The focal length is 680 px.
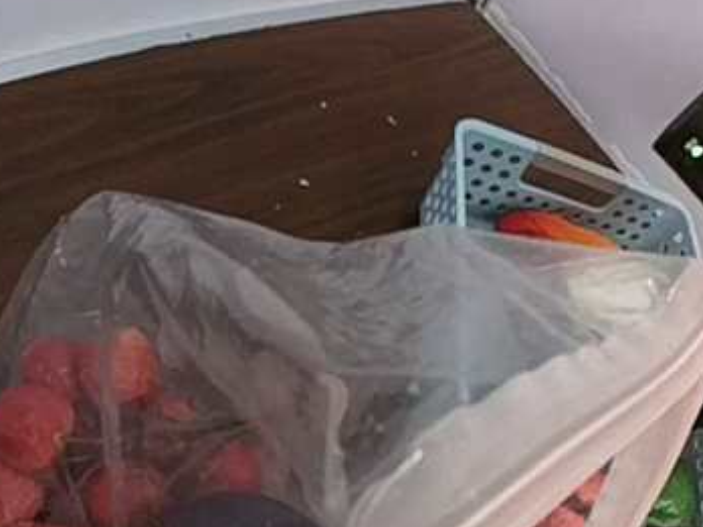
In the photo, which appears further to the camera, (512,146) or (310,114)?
(310,114)

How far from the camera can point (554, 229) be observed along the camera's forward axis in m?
0.481

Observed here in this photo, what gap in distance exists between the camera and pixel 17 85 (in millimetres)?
438

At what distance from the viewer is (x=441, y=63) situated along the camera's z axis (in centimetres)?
62.2

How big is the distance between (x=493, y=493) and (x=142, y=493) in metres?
0.154

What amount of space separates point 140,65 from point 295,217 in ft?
0.569

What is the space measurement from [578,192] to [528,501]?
45.6 centimetres

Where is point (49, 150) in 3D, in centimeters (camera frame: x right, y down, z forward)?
(-20.2, -7.5, 41.9)

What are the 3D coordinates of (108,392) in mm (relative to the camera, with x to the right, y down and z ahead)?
(-77, 41, 204)

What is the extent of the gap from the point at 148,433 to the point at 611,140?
2.037 ft

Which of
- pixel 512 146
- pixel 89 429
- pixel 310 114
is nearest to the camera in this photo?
pixel 89 429

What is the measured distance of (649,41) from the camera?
61.3 centimetres

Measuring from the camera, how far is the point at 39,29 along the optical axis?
453 millimetres

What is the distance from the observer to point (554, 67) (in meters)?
0.714

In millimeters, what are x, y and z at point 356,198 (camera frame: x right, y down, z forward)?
(4, -47, 490)

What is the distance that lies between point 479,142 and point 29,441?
0.353 metres

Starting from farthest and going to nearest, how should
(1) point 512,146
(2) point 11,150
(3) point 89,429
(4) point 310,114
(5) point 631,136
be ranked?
1. (5) point 631,136
2. (4) point 310,114
3. (1) point 512,146
4. (2) point 11,150
5. (3) point 89,429

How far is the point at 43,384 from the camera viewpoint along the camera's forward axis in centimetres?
20.3

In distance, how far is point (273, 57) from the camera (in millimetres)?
544

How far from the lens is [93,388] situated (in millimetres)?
205

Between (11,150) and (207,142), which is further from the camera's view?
(207,142)

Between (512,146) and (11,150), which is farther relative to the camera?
(512,146)

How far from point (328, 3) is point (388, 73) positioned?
102 millimetres
